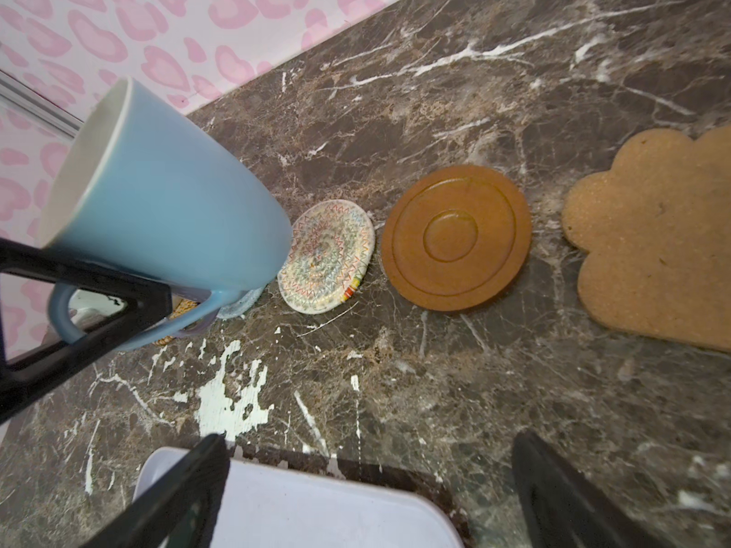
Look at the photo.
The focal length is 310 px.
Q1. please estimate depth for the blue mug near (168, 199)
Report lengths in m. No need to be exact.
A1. 0.13

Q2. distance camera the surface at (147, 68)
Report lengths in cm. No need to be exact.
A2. 52

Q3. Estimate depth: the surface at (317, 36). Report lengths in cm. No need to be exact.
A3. 43

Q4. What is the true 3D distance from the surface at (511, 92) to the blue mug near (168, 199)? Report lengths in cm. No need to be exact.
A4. 26

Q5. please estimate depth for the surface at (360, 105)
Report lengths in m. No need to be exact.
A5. 0.34

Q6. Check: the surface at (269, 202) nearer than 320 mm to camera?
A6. yes

